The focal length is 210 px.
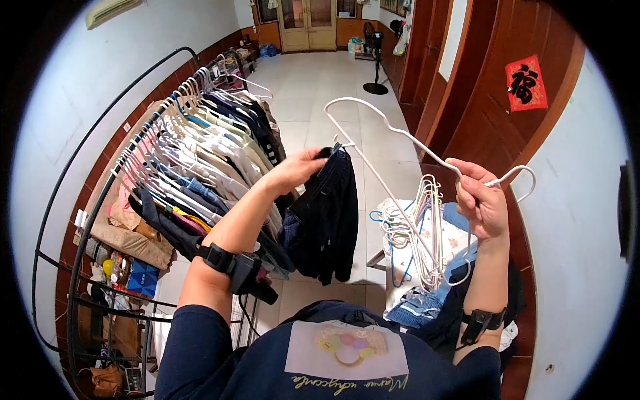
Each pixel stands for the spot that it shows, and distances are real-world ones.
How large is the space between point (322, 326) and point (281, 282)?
1.312 meters

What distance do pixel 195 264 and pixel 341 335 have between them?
23.9 cm

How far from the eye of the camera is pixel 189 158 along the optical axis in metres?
0.456

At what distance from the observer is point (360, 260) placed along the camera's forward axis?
1484mm

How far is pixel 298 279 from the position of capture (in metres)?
1.435

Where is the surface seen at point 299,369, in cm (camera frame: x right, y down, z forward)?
(-2.5, 17.3, 17.6)

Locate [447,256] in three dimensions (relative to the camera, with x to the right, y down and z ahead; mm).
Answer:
(519, 181, 715)

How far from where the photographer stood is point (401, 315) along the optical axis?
561 millimetres

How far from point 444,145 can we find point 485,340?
2.039m

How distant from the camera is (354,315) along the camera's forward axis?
37.0 centimetres

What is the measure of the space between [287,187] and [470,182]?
0.289m

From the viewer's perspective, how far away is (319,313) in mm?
393

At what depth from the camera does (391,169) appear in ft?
6.458

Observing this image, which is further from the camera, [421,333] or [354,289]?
[354,289]

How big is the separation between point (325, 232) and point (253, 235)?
0.581ft

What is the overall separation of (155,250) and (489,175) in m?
2.173

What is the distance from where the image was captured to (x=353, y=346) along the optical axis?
0.221 metres

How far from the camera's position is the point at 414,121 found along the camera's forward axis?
199.0 centimetres

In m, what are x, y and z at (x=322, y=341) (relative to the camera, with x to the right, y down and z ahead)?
(0.001, 0.163, 0.221)
